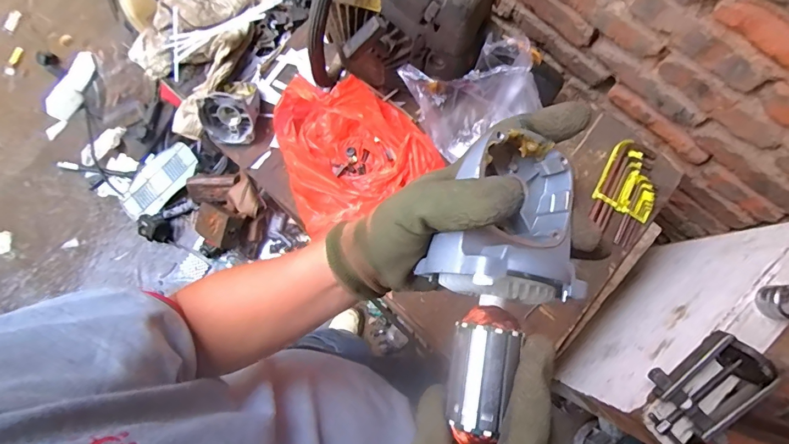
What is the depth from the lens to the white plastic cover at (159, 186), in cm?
154.9
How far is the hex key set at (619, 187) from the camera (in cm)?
65.2
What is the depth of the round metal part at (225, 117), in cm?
67.5
